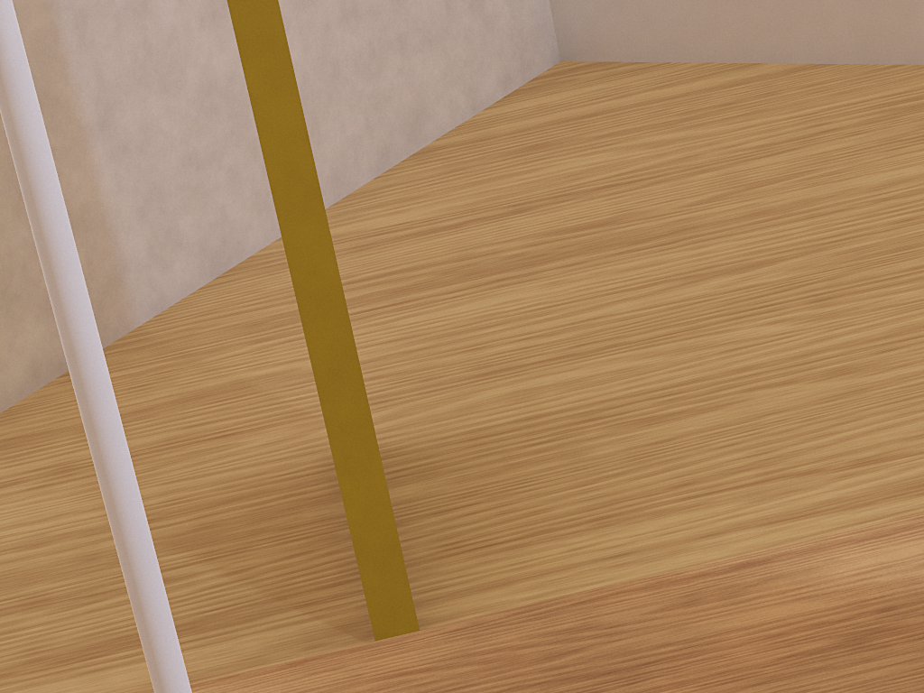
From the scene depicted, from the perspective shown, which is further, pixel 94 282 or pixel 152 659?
pixel 94 282

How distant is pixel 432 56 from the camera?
451.9cm

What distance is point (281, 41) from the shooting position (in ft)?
8.993

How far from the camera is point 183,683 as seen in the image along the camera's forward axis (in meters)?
0.719

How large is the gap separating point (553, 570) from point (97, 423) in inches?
94.07

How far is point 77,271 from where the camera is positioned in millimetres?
678

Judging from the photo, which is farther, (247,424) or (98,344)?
(247,424)

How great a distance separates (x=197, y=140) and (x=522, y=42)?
31.95 inches

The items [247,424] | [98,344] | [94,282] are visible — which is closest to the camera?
[98,344]

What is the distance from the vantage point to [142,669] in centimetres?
303.7

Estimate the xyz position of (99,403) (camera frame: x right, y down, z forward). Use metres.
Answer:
(-0.086, 0.014, 0.689)

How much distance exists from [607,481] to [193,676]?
540 mm

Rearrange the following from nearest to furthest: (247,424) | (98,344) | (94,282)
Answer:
(98,344) < (247,424) < (94,282)

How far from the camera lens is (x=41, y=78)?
150.62 inches

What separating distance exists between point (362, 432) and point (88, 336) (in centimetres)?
220.9

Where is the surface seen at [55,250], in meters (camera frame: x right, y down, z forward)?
(-0.095, -0.022, 0.674)

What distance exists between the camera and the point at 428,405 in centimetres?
354.8

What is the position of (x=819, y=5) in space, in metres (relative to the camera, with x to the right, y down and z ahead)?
(0.554, -0.528, 4.474)

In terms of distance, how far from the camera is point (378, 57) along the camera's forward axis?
4408 mm

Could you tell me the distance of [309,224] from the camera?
280.8cm

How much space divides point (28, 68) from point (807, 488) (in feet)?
8.267

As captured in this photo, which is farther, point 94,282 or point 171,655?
point 94,282

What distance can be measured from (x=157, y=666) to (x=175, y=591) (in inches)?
98.44
